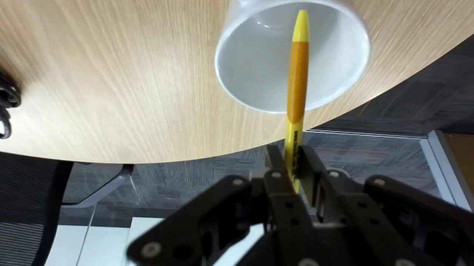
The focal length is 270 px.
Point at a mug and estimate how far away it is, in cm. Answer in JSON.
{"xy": [254, 44], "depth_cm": 25.8}
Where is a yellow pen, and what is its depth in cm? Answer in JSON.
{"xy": [300, 44], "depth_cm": 13.6}
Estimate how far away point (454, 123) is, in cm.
155.0
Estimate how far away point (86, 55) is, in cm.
27.7
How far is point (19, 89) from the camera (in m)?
0.32
